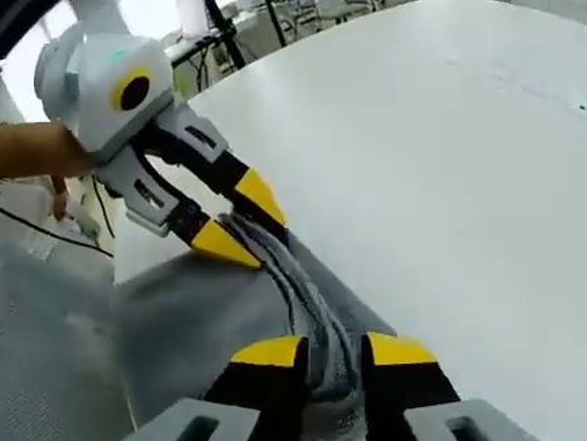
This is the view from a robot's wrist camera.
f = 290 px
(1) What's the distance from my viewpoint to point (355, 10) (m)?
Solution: 2.350
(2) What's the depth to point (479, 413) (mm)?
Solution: 47
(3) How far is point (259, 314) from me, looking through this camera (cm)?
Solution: 18.0
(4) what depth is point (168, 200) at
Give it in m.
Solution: 0.183
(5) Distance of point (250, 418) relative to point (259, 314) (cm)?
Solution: 12.4
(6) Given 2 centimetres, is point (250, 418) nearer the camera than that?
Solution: no
